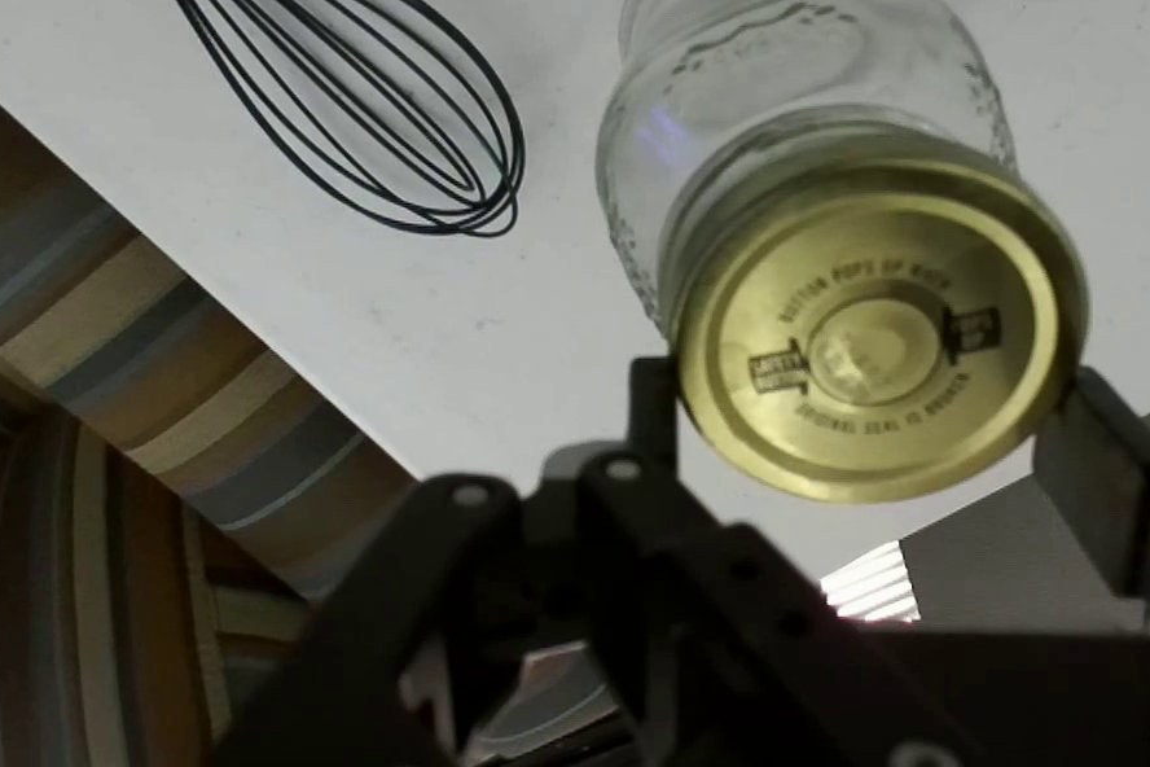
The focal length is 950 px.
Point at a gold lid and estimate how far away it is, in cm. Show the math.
Location: (882, 311)
Edges: (680, 368), (1078, 269)
Size in pixels = sqrt((1078 - 680)^2 + (368 - 269)^2) = 410 px
Physical size ≈ 6.4 cm
Depth = focal length * physical size / size in pixels = 950 * 6.4 / 410 = 14.8 cm
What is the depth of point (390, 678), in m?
0.085
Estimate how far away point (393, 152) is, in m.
0.315
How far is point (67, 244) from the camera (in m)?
0.394
